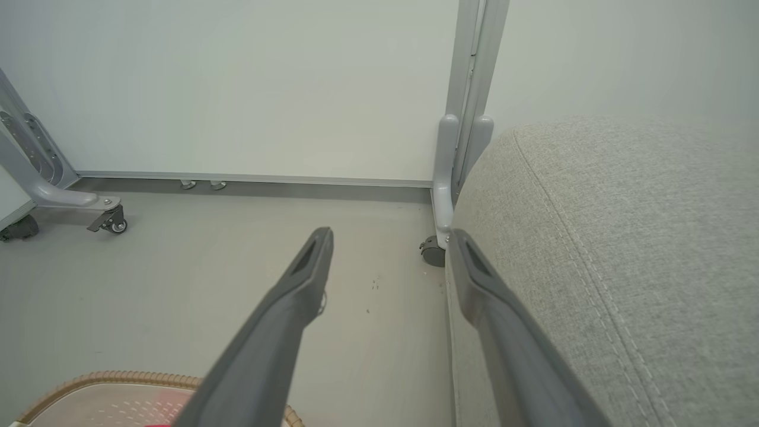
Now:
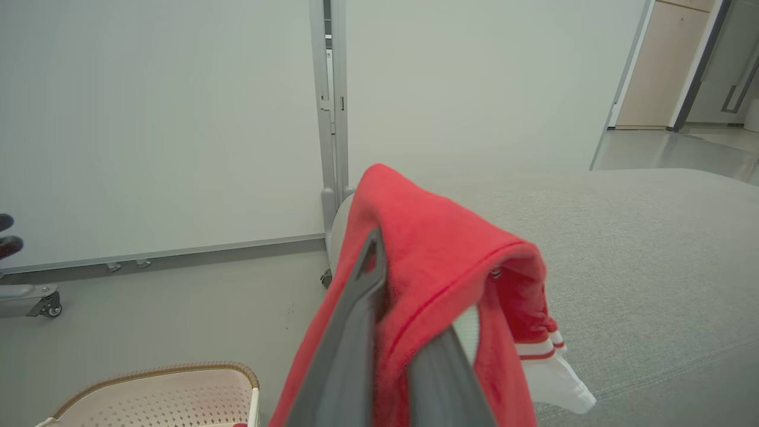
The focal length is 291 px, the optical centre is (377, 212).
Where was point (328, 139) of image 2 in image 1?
[471, 30]
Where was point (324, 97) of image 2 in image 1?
out of view
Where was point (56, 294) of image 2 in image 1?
[119, 208]
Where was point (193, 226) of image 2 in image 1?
[268, 149]
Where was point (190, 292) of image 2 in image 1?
[259, 231]
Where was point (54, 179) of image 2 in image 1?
[111, 69]
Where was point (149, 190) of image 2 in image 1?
[216, 92]
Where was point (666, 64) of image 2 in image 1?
out of view
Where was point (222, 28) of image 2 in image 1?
out of view
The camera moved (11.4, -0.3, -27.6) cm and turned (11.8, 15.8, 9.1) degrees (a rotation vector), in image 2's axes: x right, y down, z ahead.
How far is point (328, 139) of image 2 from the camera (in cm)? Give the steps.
In image 1: (471, 30)
Lens distortion: small
Corrected for the turn = (471, 30) rotated by (-11.8, -15.8, -9.1) degrees = (362, 105)
Shift in x = 362 - 328 = 34 px
Pixels from centre = 362 - 377 = -15 px
Depth = (focal length * move right - pixels from centre * move ahead) / shift = (291 * 11.4 - (-15) * (-27.6)) / 34 = (3317.4 - 414) / 34 = 2903.4 / 34 = 85.4 cm
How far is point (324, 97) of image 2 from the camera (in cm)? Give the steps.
In image 1: out of view, so can't triangulate
Depth by eye ≈ 78.7 cm
